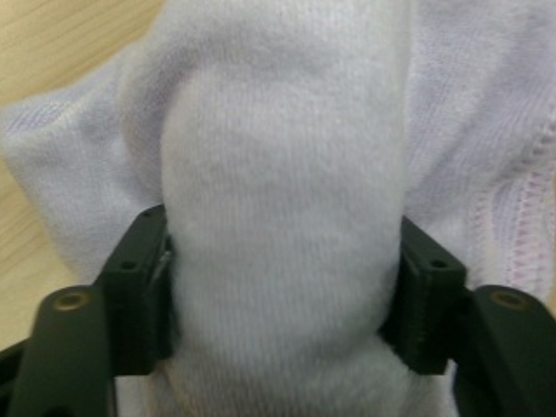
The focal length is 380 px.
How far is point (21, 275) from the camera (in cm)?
12.8
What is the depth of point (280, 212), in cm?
7.2
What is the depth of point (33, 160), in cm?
10.5
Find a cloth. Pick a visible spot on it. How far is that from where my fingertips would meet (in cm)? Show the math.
Where the fingertips would meet: pixel (263, 233), depth ~ 11.4 cm
Cloth: pixel (306, 119), depth ~ 7.0 cm
Ahead = object depth - fingertip depth = 7.0 - 11.4 = -4.4 cm
Right of the fingertips ~ 0.4 cm
Down from the fingertips ~ -2.4 cm
Distance = sqrt(ahead**2 + right**2 + down**2) = sqrt((-4.4)**2 + 0.4**2 + (-2.4)**2) = 5.0 cm
